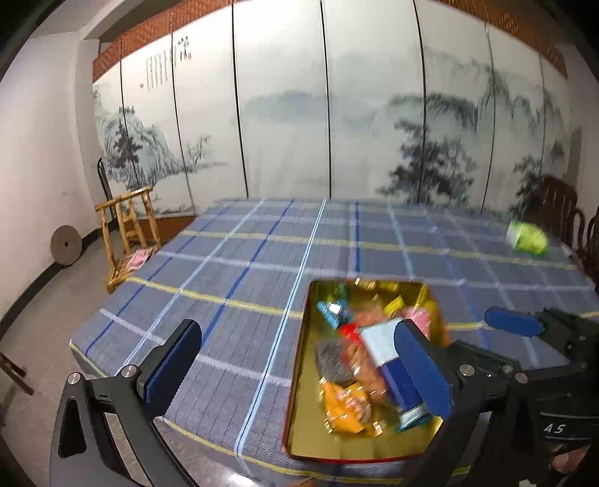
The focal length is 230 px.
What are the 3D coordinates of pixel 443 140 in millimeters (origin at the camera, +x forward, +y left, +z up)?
(927, -768, 603)

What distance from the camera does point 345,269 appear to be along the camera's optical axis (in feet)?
1.390

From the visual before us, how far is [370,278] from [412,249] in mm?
152

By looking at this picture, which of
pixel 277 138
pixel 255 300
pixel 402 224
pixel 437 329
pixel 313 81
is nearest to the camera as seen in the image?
pixel 437 329

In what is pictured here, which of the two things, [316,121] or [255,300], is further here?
[316,121]

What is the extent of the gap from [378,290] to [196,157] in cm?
144.8

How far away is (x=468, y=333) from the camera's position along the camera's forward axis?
0.263 m

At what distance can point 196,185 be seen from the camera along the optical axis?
143.7 centimetres

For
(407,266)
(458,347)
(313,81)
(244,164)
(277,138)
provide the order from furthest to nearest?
(244,164), (277,138), (313,81), (407,266), (458,347)

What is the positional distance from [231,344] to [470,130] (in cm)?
142.2

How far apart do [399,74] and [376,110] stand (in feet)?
0.819

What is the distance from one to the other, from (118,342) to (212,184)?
51.14 inches

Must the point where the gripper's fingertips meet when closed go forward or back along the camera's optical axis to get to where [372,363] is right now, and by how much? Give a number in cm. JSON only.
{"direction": "forward", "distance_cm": 8.3}

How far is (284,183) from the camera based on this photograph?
1.279m

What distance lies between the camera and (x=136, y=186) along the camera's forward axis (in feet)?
4.936

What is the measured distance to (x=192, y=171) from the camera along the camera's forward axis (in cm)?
138.4

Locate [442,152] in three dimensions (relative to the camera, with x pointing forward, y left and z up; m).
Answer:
(0.965, -0.768, 0.545)

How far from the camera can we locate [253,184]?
4.334 feet

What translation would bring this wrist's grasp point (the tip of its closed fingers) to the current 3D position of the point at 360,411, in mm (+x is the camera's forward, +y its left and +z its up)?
(43, -58, -111)

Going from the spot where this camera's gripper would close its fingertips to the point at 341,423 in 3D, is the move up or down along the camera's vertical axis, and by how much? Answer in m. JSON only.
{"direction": "down", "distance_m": 0.123}

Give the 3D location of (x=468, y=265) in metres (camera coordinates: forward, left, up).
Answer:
(0.401, -0.371, -0.023)

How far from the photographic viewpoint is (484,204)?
1066 mm

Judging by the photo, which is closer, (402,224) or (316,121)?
(402,224)

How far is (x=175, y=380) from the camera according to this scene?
2.91 inches

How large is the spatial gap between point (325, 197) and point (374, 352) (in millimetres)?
1140

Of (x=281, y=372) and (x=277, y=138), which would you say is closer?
(x=281, y=372)

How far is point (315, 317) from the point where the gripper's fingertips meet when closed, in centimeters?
19.8
